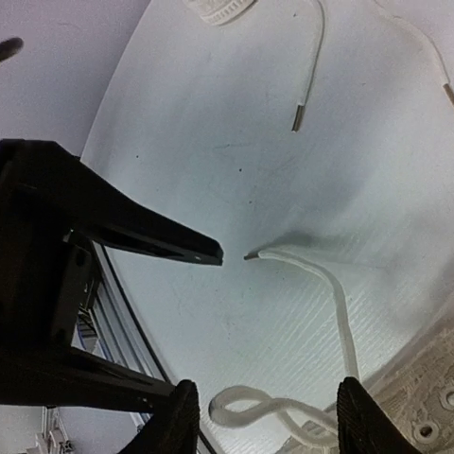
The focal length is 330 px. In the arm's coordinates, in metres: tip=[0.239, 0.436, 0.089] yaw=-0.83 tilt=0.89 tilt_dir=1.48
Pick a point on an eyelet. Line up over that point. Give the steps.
Eyelet: pixel (425, 430)
Spot straight below the gripper: (379, 341)
Offset right in the picture ~ 0.040 m
Offset up in the picture ~ -0.023 m
Picture right, in the arm's axes = (cos(yaw), sin(yaw)) = (cos(-0.83), sin(-0.83)) = (0.675, -0.738)
Picture up, in the arm's axes = (-sin(yaw), cos(yaw)) = (0.738, 0.675)
Move = offset right * picture right + offset up * picture up = 0.040 * (0.675, -0.738) + (-0.023) * (0.738, 0.675) = (0.010, -0.045) m
Goal = tip + move = (0.239, 0.436) + (0.010, -0.045) = (0.249, 0.391) m
Length of the move = sqrt(0.010**2 + (-0.045)**2) = 0.046 m
Lined up before moving (within 0.02 m)? 0.046 >= 0.02, so no
